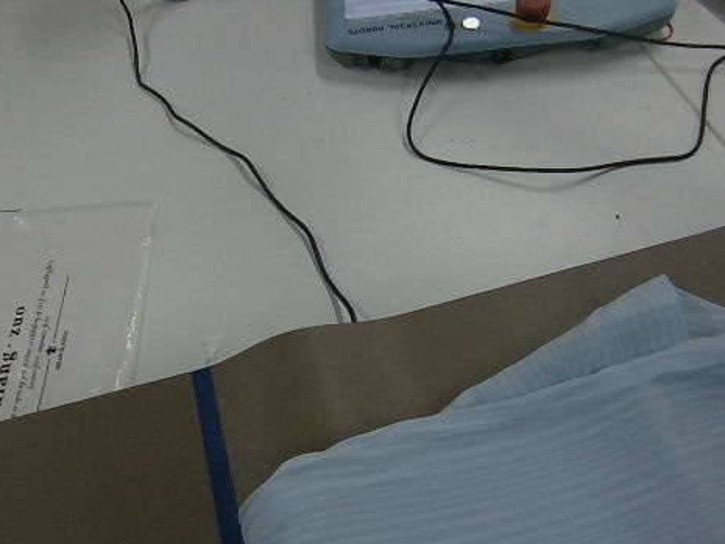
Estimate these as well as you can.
Seen from the camera, pixel [632, 102] lies at a depth of 24.0 inches.
Out of pixel [150, 541] and pixel [239, 161], the one further from the camera is pixel [239, 161].
In this image, the depth of pixel [335, 253] is roughly 21.0 inches.
